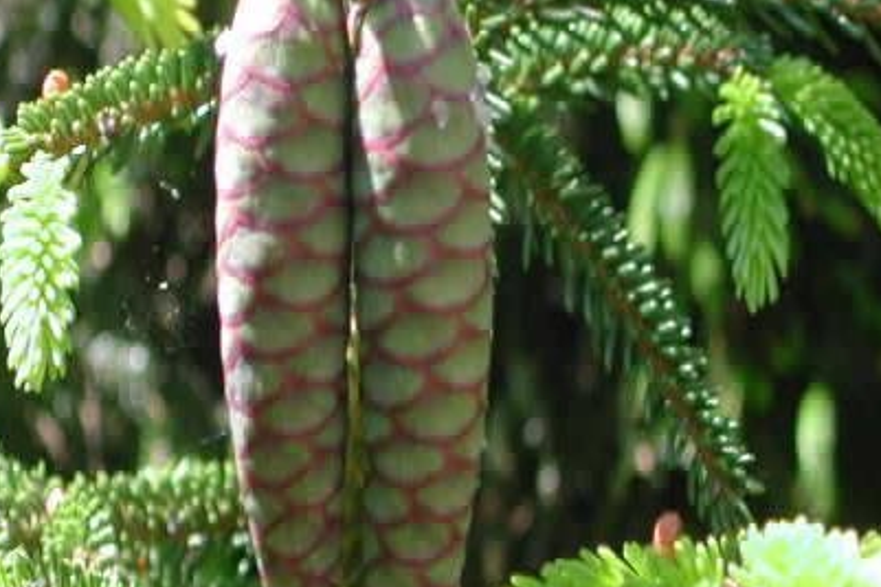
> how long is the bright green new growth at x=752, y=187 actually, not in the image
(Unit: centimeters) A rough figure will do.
3 centimeters
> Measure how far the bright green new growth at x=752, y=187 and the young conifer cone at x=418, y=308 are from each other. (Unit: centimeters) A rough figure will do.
8 centimeters
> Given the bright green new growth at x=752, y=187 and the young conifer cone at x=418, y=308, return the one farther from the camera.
the bright green new growth
